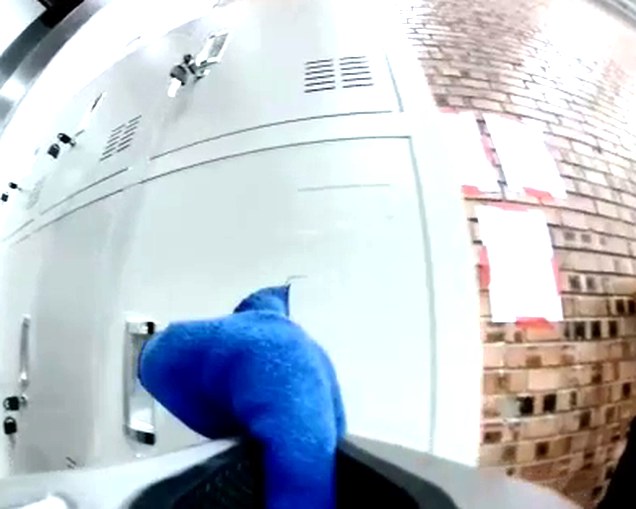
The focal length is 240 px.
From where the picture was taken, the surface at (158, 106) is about 283 mm away.
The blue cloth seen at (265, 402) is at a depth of 79 mm.
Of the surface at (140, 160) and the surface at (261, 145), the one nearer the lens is the surface at (261, 145).
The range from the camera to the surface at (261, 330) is 94 mm.
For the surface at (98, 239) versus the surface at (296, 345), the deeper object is the surface at (98, 239).
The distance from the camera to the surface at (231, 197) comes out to 199 mm.
